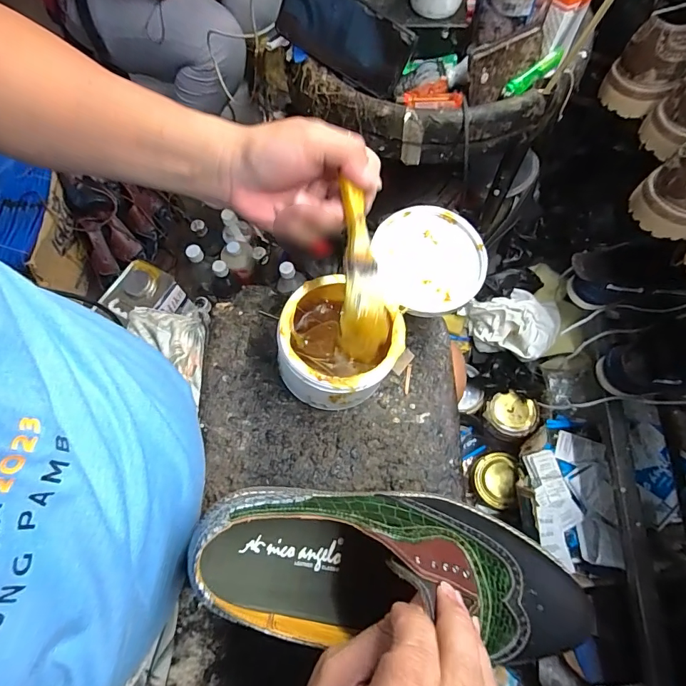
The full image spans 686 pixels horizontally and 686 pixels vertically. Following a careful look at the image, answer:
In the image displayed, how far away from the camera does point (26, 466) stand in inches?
7.72

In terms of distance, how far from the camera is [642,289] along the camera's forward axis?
604mm

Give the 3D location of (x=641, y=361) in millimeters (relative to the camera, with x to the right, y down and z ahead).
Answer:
(395, 25, 542)

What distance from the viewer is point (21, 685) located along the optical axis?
20.4cm

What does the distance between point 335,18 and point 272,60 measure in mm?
390

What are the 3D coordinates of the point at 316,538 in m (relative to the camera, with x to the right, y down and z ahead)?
(-0.019, 0.146, 0.305)

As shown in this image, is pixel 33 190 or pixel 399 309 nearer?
pixel 399 309

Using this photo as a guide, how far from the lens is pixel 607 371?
61.0 centimetres

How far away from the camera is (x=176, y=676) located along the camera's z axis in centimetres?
30.5

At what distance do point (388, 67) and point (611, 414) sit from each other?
80.0 centimetres

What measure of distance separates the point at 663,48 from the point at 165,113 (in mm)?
538

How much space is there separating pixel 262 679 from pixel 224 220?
2.713 feet

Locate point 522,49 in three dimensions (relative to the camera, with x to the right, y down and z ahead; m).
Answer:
(0.205, -0.335, 0.468)

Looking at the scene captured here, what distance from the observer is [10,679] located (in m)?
0.199

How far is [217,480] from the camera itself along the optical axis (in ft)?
1.185

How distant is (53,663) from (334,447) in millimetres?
233

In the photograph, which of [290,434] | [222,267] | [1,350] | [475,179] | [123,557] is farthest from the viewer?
[222,267]

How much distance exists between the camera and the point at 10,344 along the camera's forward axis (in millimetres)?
204

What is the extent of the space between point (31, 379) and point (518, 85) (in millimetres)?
560

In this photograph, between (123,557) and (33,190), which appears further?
(33,190)

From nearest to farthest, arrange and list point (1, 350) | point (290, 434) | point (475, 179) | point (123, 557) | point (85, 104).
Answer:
point (1, 350) < point (123, 557) < point (85, 104) < point (290, 434) < point (475, 179)

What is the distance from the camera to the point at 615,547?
24.15 inches

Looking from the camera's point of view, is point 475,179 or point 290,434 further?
point 475,179
